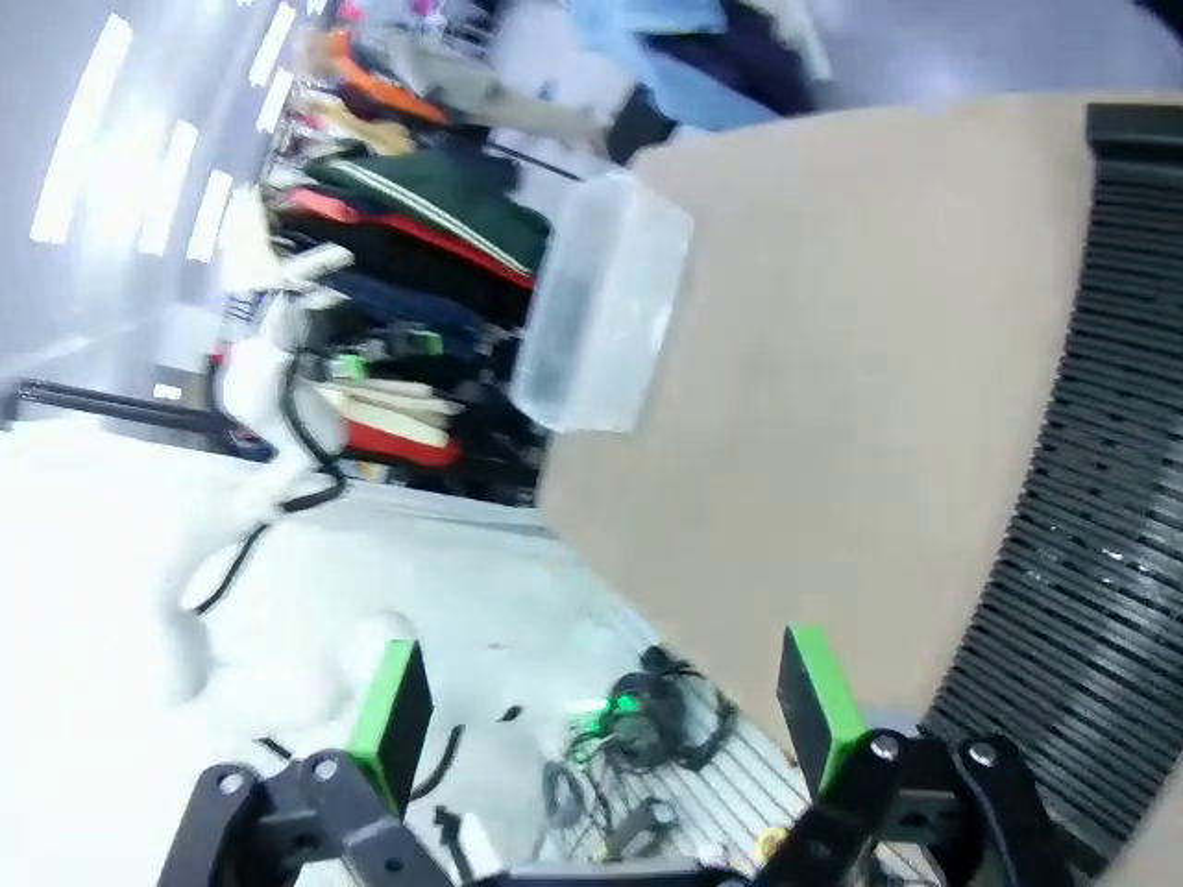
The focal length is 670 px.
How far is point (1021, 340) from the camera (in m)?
0.402
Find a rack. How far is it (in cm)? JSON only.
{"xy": [1089, 538], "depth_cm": 32.2}
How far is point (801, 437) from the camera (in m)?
0.590
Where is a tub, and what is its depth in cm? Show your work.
Position in the image: (601, 326)
Opposite edges: (564, 433), (639, 184)
Apparent span = √((639 - 564)² + (433 - 184)²) = 260 px
Physical span ≈ 30.7 cm
Distance from the camera = focal length × physical span / apparent span = 670 × 30.7 / 260 = 79.1 cm
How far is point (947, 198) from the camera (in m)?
0.472
